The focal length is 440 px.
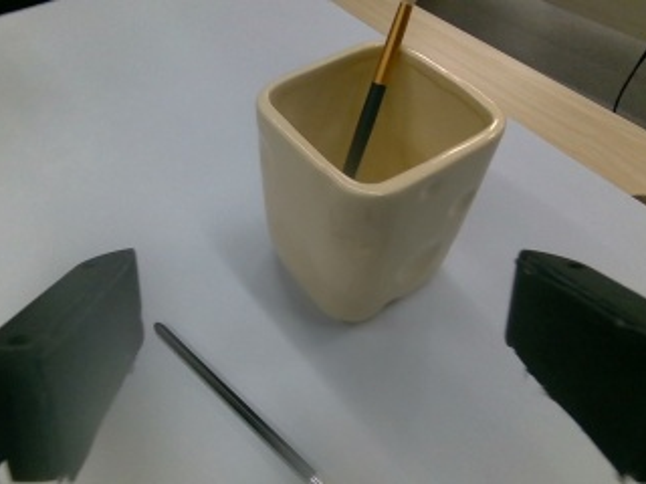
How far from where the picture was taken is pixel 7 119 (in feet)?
1.107

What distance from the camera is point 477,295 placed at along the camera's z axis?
258 mm

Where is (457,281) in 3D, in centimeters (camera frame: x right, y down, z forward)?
(7.7, 2.3, 26.3)

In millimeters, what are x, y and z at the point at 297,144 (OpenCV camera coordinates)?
(-10, -37, 167)

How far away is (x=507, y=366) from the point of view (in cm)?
23.4

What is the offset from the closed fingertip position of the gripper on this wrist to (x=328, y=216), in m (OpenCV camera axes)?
(0.002, -0.016, 0.060)

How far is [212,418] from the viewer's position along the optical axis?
211 mm

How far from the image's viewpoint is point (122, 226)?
27.8 centimetres

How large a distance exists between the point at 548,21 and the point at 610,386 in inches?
76.99

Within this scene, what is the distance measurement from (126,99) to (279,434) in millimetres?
297

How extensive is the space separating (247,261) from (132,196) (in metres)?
0.100

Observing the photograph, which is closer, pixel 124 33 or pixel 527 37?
pixel 124 33

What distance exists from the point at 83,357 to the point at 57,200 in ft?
0.893

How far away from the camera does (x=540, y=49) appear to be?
5.169ft

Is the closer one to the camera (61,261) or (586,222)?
(61,261)

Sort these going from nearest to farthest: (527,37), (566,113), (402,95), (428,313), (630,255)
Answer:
(402,95) → (428,313) → (630,255) → (566,113) → (527,37)

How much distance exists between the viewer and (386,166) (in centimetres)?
25.3

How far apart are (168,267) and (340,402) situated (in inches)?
5.05

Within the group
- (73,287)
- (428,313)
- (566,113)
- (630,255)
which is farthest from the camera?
(566,113)

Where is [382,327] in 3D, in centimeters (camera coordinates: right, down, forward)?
(3.2, 4.7, 24.4)

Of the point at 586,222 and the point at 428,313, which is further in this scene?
the point at 586,222

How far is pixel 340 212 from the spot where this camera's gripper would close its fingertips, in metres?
0.056

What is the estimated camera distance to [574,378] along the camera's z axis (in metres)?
0.085

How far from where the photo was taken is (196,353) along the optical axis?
230mm

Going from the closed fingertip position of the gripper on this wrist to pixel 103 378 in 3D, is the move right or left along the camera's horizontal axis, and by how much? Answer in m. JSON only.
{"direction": "left", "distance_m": 0.037}

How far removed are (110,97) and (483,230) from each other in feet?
1.025

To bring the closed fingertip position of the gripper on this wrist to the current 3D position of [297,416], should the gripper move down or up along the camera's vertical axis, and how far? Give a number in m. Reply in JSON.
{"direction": "down", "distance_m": 0.079}
